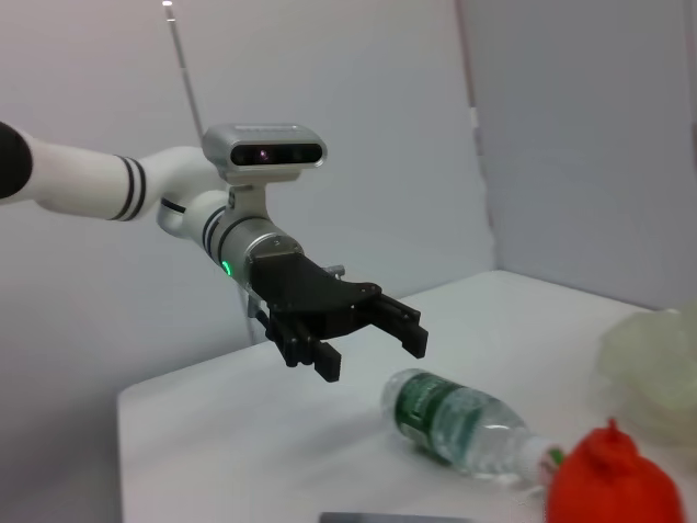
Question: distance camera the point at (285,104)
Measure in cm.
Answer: 92.5 centimeters

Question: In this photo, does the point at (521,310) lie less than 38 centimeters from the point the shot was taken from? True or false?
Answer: false

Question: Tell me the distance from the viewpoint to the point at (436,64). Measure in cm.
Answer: 97.8 centimeters

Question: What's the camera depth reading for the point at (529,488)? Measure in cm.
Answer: 49.1 centimeters

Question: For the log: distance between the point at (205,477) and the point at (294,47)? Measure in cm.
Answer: 58.0 centimeters

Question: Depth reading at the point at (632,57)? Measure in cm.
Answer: 69.1 centimeters

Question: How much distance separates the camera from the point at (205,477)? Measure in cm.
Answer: 61.1 centimeters

